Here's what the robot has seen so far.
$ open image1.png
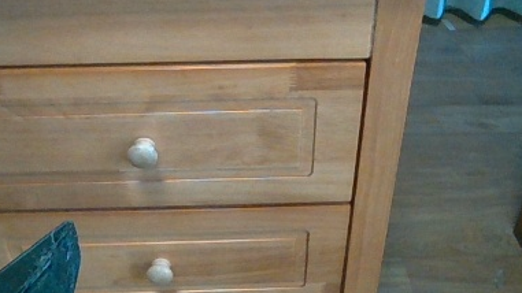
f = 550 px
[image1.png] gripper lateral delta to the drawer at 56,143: Left 17 cm.
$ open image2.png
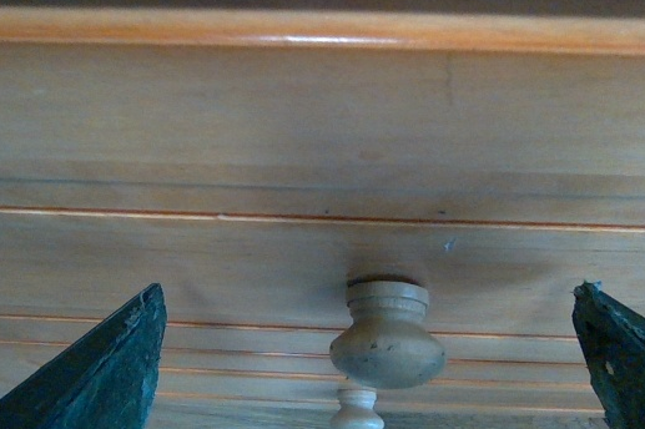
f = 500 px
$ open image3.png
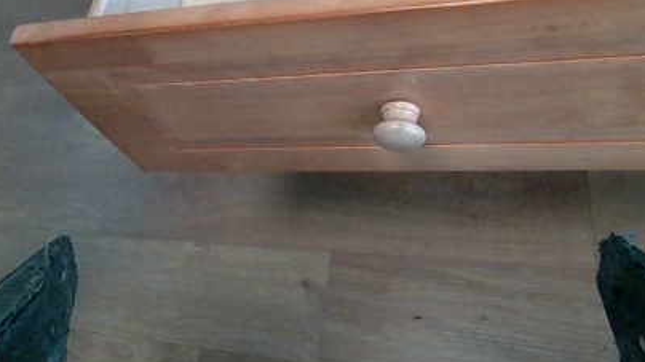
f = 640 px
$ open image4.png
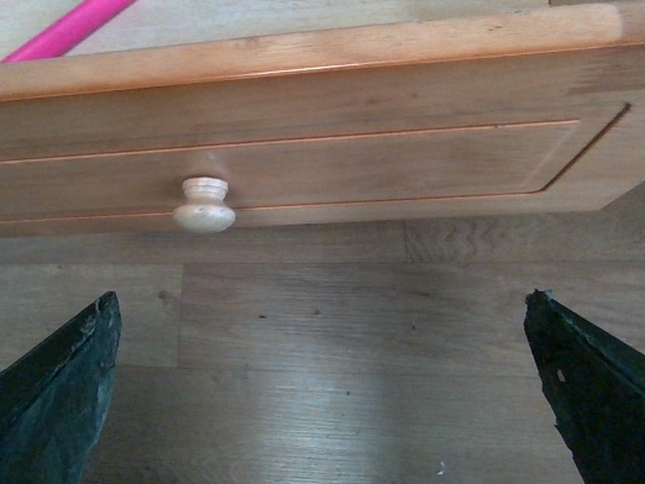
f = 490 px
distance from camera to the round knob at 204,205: 19 cm.
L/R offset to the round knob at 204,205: Left 3 cm.
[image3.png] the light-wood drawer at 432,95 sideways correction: Right 7 cm.
